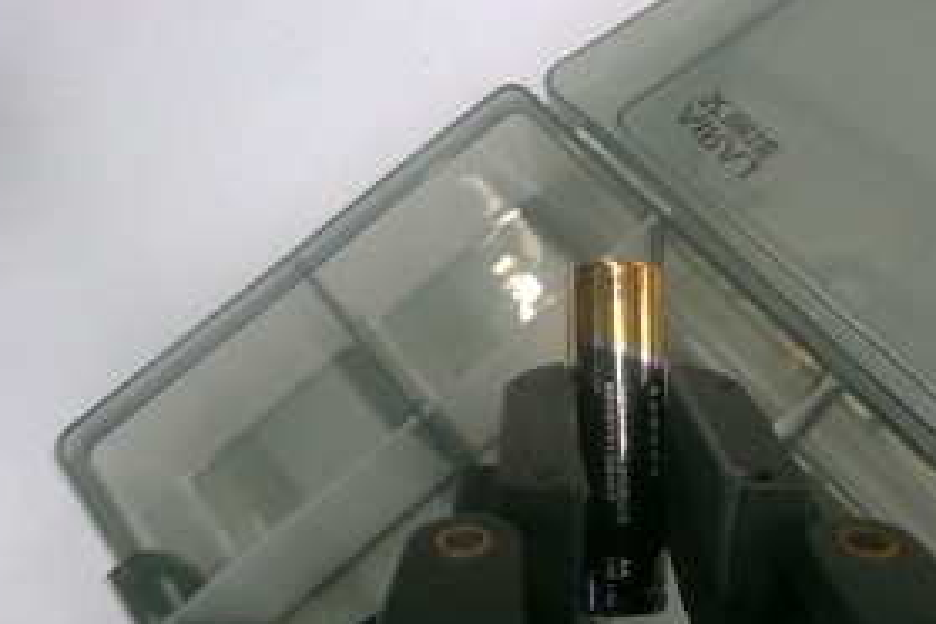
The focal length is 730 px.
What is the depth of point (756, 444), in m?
0.08
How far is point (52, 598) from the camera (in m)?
0.19
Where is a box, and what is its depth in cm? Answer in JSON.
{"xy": [914, 186], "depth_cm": 18.8}
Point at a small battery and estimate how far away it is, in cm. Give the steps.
Position in the image: (615, 286)
Endpoints: (614, 263), (619, 612)
Size in the image = √((619 − 614)² + (612 − 263)²) = 349 px
Actual size ≈ 4.6 cm
Distance from the camera = focal length × actual size ÷ size in the image = 730 × 4.6 ÷ 349 = 9.6 cm
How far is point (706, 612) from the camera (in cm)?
7.9
